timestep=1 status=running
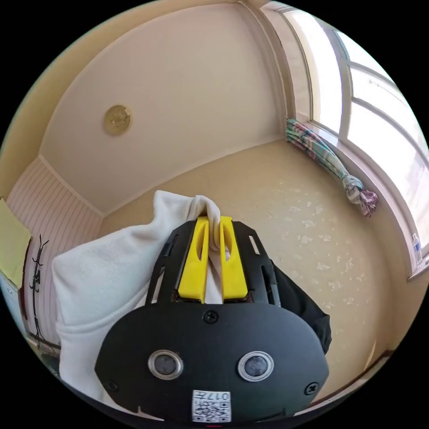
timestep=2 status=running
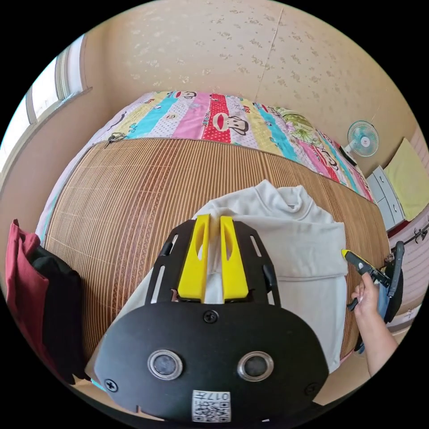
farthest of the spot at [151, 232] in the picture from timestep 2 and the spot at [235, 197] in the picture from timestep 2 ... spot at [235, 197] in the picture from timestep 2
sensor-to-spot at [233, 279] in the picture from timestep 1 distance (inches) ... 3
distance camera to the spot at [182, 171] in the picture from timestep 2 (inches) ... 13
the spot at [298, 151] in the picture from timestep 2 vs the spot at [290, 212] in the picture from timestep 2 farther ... spot at [298, 151] in the picture from timestep 2
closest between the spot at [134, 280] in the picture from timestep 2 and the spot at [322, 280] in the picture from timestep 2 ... spot at [134, 280] in the picture from timestep 2
